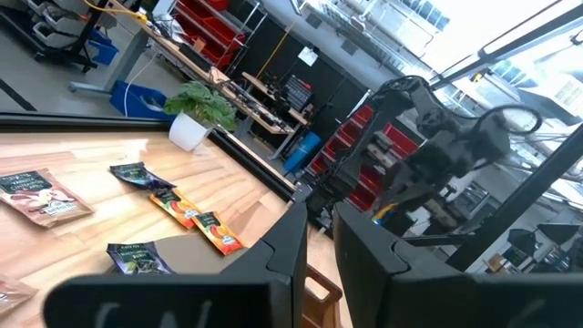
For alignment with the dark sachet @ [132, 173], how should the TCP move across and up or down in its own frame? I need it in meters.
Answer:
left: 0.246 metres; down: 0.099 metres
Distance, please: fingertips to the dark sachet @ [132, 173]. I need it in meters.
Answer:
0.401 metres
